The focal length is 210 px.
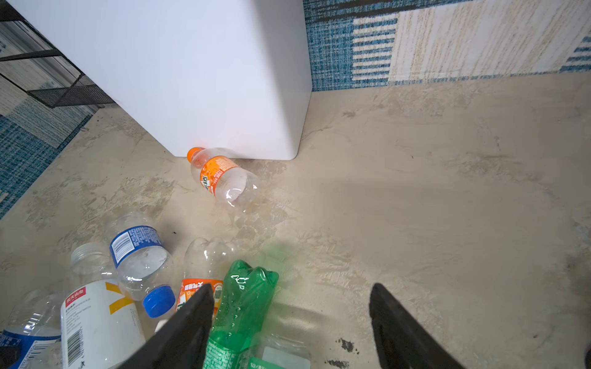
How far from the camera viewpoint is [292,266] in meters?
0.269

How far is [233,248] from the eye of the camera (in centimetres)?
30.0

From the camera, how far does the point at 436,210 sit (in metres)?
0.264

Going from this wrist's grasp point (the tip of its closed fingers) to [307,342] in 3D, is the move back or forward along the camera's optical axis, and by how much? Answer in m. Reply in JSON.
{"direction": "forward", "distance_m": 0.131}

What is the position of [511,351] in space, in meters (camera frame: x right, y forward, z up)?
(0.200, 0.189, -0.145)

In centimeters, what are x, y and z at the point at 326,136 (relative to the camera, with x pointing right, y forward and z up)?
(6.0, 36.7, 7.6)

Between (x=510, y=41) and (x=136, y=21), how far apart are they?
510mm

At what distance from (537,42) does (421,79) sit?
0.152m

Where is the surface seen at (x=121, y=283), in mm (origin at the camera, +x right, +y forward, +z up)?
(-211, 257, -117)

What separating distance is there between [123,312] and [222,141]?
244 mm

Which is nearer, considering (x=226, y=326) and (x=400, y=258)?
(x=226, y=326)

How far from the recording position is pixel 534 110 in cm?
30.5

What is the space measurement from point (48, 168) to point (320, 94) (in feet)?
2.253

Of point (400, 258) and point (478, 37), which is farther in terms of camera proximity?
point (478, 37)

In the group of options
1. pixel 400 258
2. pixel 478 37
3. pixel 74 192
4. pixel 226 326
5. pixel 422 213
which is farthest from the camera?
pixel 74 192

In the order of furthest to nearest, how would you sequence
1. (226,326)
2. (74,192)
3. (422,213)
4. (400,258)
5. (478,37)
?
(74,192)
(478,37)
(422,213)
(400,258)
(226,326)

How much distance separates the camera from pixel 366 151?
13.10 inches

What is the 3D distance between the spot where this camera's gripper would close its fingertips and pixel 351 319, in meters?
0.173

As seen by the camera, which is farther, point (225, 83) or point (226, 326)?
point (225, 83)

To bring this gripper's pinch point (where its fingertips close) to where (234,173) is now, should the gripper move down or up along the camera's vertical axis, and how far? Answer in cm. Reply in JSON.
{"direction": "up", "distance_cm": 6.2}

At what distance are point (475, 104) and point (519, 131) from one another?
6.9cm

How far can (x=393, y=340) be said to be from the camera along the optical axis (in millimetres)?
75

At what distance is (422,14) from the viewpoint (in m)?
0.323

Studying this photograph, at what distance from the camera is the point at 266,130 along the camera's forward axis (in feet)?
0.991

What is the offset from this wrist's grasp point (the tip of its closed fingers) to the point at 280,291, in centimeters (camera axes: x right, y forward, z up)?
(-1.3, 16.2, -7.6)

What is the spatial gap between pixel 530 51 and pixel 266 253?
0.500 m

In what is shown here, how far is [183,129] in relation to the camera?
0.341 m
